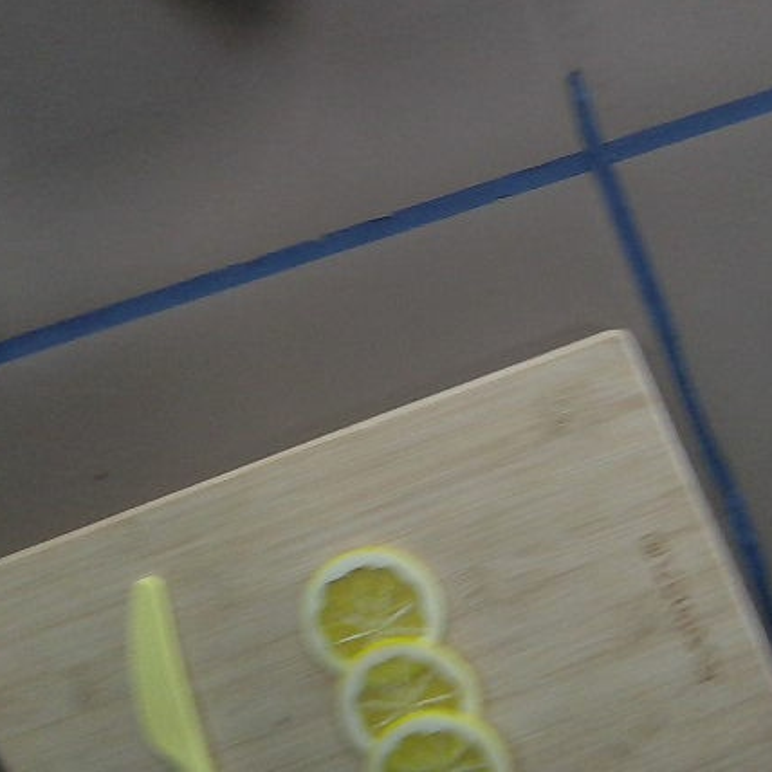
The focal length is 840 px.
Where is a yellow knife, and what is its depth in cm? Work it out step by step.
Position in the image: (163, 707)
Endpoints: (132, 686), (186, 671)
Size in pixels = √((186 − 132)² + (686 − 671)²) = 56 px
True size ≈ 2.4 cm
Distance from the camera = focal length × true size / size in pixels = 840 × 2.4 / 56 = 36.0 cm
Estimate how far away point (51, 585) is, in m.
0.362
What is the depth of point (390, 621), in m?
0.355
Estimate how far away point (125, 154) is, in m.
0.381
